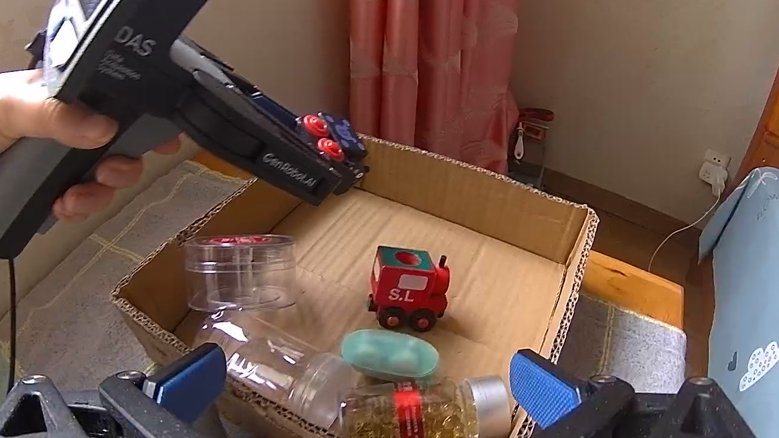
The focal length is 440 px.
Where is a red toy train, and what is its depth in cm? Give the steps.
Pixel: (409, 289)
Edges: (405, 324), (413, 249)
Apparent size = √((413 − 405)² + (324 − 249)²) = 75 px
Physical size ≈ 5.0 cm
Depth = focal length × physical size / apparent size = 440 × 5.0 / 75 = 29.3 cm
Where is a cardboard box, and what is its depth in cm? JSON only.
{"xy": [514, 243], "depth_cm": 36.8}
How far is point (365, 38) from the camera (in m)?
0.622
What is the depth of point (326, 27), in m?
0.642
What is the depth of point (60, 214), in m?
0.163
